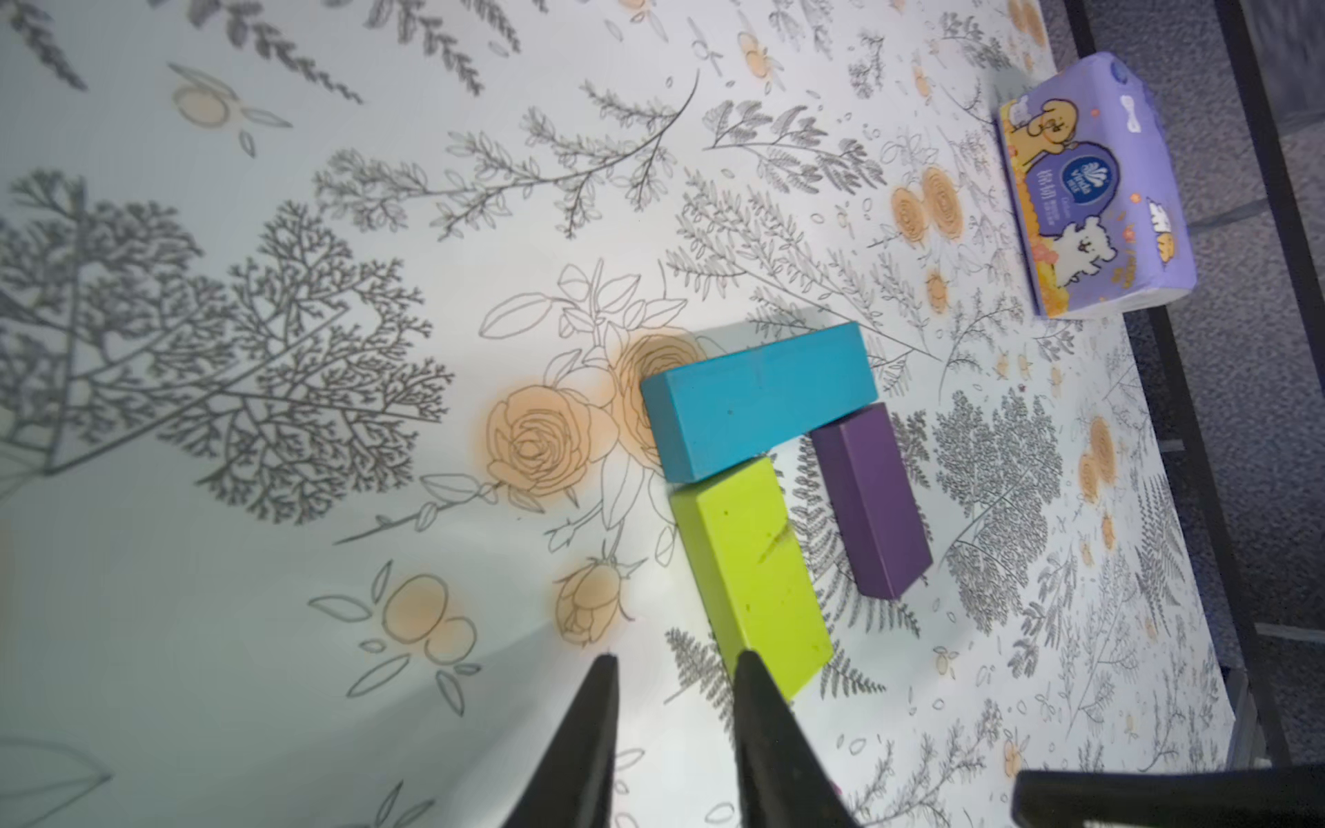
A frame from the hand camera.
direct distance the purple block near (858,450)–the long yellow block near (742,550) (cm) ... 6.1
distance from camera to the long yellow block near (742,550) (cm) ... 12.8
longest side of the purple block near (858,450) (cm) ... 6.0
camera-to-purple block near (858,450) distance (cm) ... 16.1
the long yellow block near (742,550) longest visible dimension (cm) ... 6.1
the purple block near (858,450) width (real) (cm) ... 3.0
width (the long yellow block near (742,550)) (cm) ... 3.2
